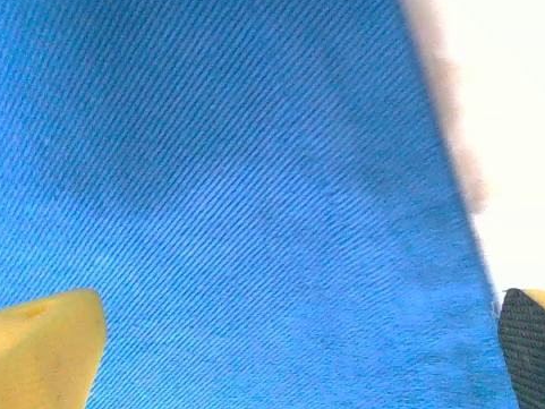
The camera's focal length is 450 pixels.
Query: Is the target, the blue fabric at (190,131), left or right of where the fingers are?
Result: Left.
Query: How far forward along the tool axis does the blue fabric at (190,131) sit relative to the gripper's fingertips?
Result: About 0.9in.
